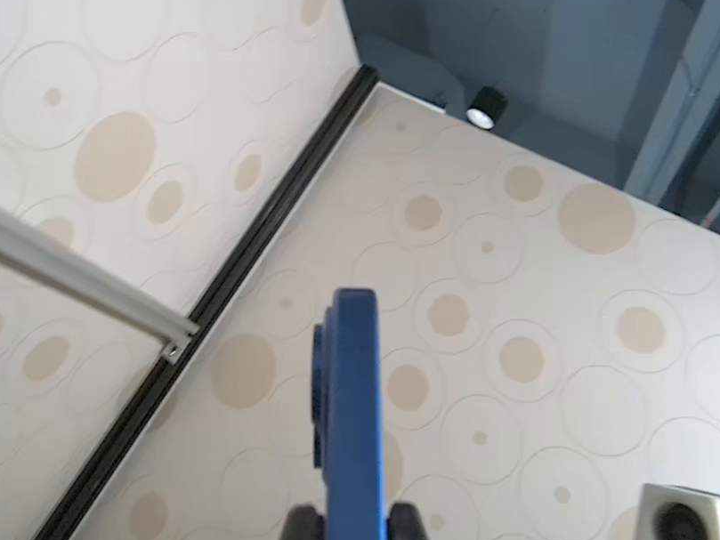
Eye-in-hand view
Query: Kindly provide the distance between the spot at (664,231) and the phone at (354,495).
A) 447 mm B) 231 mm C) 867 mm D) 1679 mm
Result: C) 867 mm
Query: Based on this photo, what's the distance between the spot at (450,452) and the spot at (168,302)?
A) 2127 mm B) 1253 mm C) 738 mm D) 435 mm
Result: D) 435 mm
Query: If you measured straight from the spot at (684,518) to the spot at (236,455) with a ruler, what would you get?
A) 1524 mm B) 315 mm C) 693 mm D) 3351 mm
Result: C) 693 mm
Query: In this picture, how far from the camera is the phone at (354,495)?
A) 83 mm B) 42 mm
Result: A) 83 mm
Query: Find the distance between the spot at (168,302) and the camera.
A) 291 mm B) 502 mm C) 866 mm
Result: C) 866 mm
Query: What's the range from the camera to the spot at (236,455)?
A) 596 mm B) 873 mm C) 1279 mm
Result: B) 873 mm
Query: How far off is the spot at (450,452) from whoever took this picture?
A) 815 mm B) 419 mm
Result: A) 815 mm
